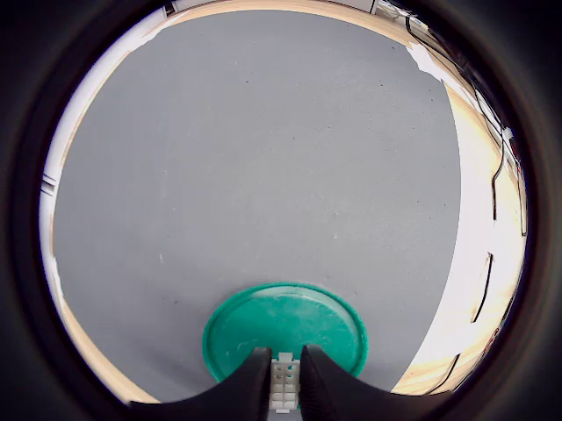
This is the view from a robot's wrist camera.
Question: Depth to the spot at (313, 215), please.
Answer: The spot at (313, 215) lies at roughly 11.8 cm from the camera.

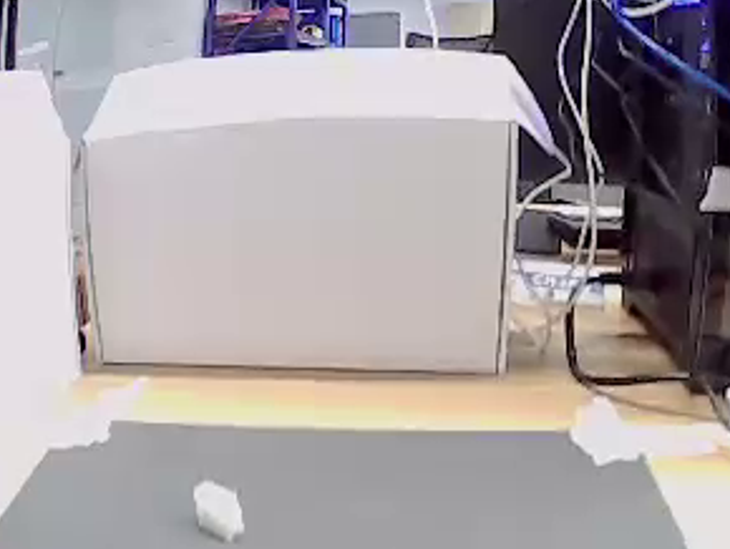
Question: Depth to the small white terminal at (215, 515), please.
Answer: The small white terminal at (215, 515) lies at roughly 34.0 cm from the camera.

